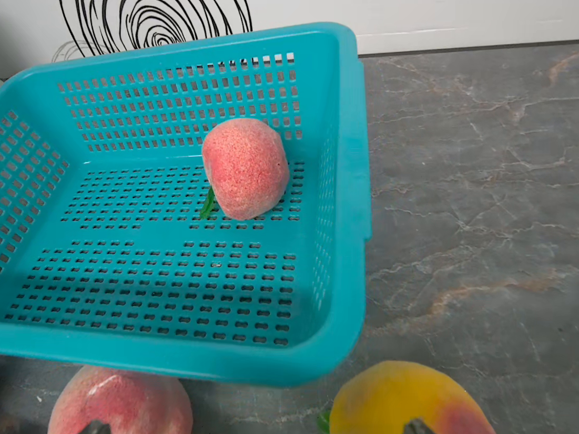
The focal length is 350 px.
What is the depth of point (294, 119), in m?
0.338
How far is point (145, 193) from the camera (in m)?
0.366
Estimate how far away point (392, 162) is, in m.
0.323
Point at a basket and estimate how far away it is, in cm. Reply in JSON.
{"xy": [43, 248], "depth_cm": 35.0}
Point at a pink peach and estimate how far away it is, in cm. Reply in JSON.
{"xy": [243, 150], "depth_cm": 26.9}
